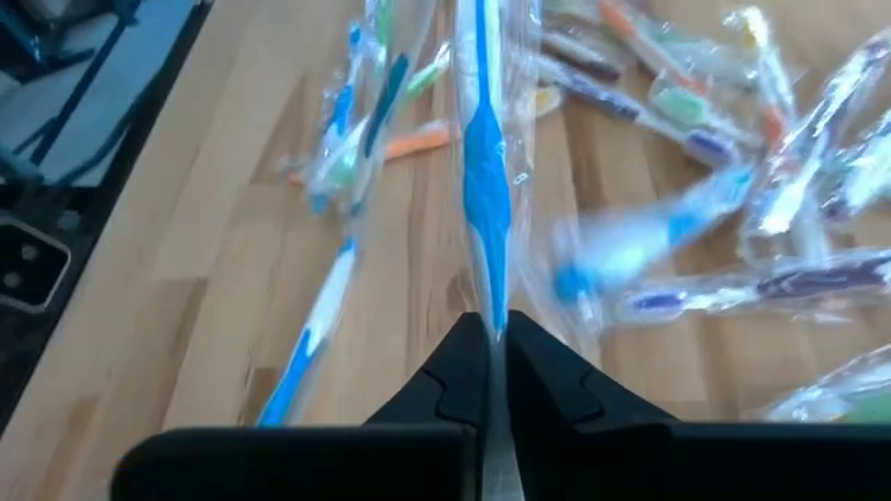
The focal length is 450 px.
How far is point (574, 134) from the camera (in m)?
0.278
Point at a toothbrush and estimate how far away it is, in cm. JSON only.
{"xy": [706, 146], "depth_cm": 25.2}
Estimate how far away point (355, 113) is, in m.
0.314
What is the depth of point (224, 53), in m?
0.387
